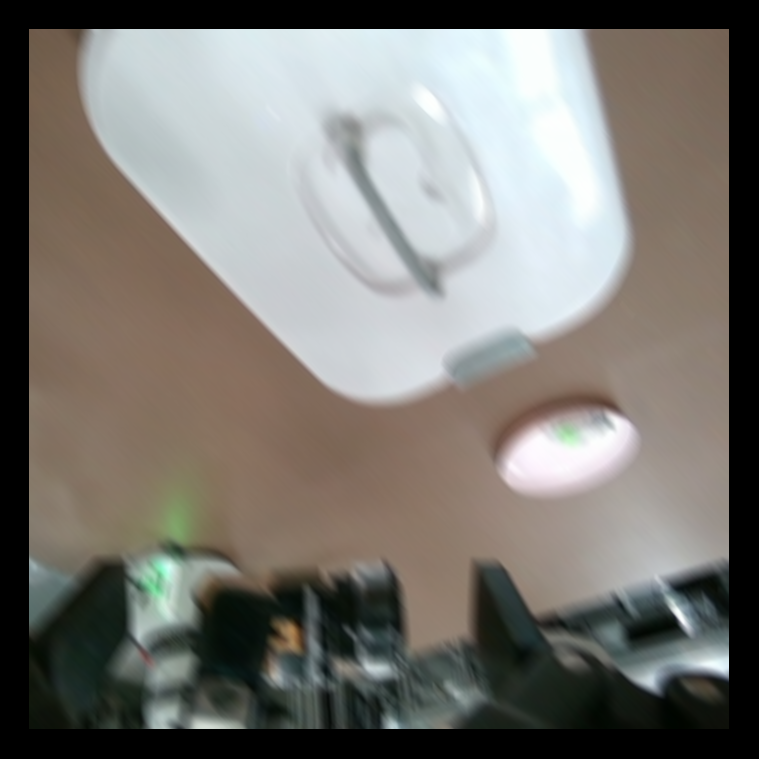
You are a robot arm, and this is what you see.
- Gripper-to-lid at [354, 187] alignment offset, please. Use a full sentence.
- Relative to where the gripper currently aims, the lid at [354, 187] lies 0.8in to the right and 6.0in up.
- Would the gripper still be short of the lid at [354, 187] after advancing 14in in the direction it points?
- No
